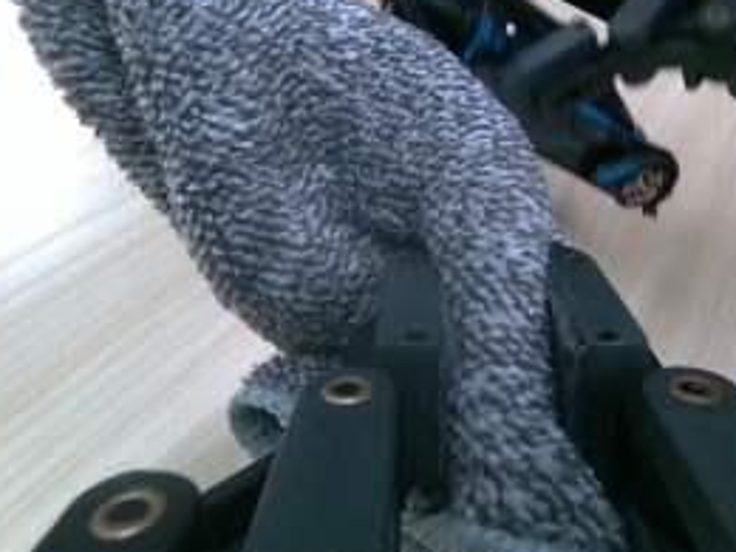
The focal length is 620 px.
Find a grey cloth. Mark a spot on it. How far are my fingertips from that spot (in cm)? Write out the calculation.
Where the fingertips would meet: pixel (480, 296), depth ≈ 11.4 cm
Grey cloth: pixel (315, 145), depth ≈ 11.1 cm
Ahead = object depth − fingertip depth = 11.1 − 11.4 = -0.3 cm
Right of the fingertips ≈ -3.0 cm
Down from the fingertips ≈ -2.7 cm
Distance = √(ahead² + right² + down²) = √((-0.3)² + (-3.0)² + (-2.7)²) = 4.0 cm
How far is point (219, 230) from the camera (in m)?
0.104
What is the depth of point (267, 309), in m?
0.110
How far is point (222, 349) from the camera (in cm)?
22.3
